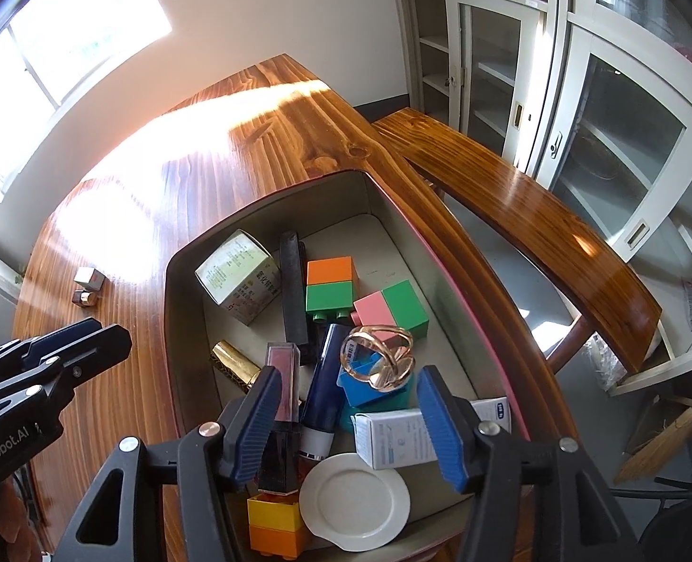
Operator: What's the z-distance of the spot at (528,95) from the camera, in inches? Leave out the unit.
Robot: 24.5
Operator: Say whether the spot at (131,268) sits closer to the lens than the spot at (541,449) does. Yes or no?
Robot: no
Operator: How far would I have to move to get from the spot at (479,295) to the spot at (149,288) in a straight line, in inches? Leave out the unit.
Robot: 12.8
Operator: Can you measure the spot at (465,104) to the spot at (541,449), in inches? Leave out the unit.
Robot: 51.4
